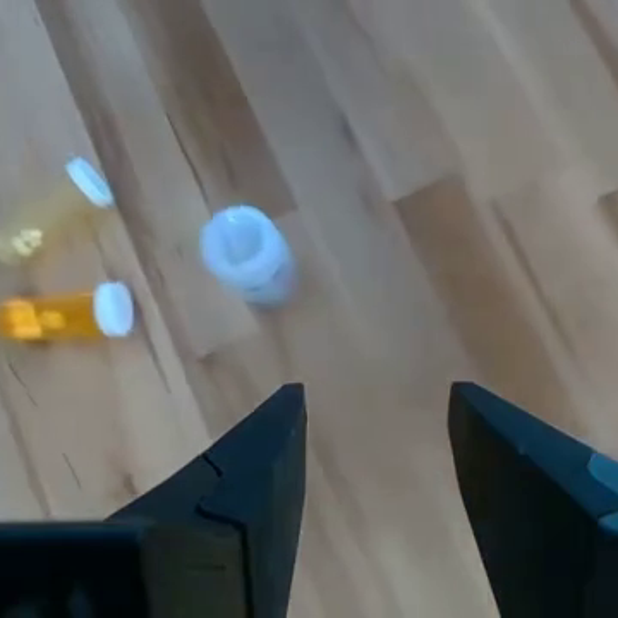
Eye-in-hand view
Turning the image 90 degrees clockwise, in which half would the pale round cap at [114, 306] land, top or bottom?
Top
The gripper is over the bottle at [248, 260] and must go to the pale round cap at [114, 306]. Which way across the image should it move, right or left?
Left
